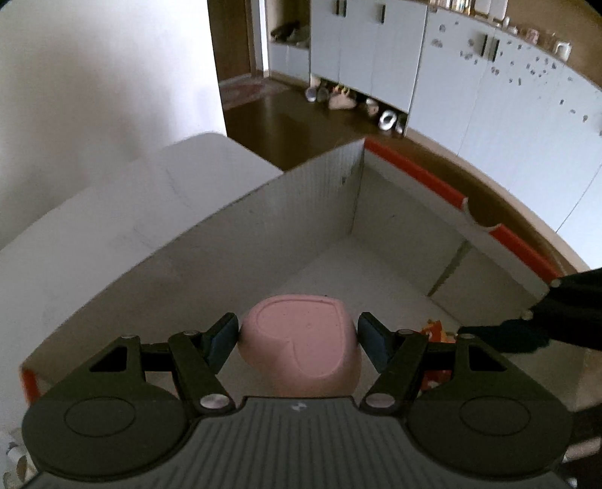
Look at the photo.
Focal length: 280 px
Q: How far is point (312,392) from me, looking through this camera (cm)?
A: 10.2 centimeters
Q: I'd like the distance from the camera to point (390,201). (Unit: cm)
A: 18.2 centimeters
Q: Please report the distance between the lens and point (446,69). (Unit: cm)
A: 119.1 centimeters
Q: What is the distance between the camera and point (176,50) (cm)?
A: 74.8 centimeters
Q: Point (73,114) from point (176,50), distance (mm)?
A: 421 millimeters
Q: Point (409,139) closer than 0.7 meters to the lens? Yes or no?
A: no
